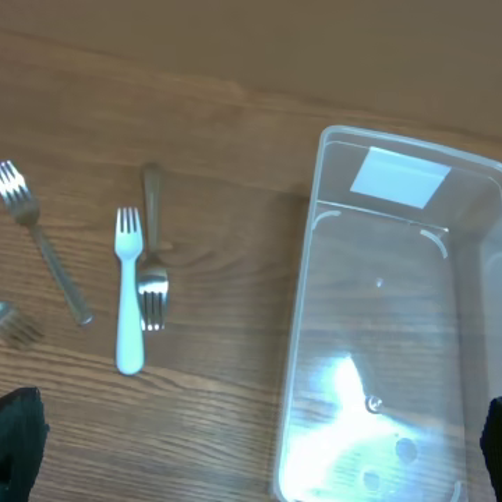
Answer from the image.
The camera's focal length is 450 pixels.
Input: To shift a digital zoom from framing the pale utensil at pixel (151, 271) to framing the metal fork at pixel (21, 204), which horizontal direction must the view pan in the image, left or right?
[a] right
[b] left
Output: [b] left
Input: Looking from the camera, should the label 'the metal fork at pixel (21, 204) is on the left of the pale utensil at pixel (151, 271)' be rejected?
[a] no
[b] yes
Output: [a] no
Input: To slide the white plastic fork at pixel (130, 239) to the nearest side edge of the photo, which way should it move, right or left?
[a] left
[b] right
Output: [a] left
Input: Suppose the arm on whichever side of the frame is closer handles the white plastic fork at pixel (130, 239). Is that the right-side arm?
[a] no
[b] yes
Output: [a] no
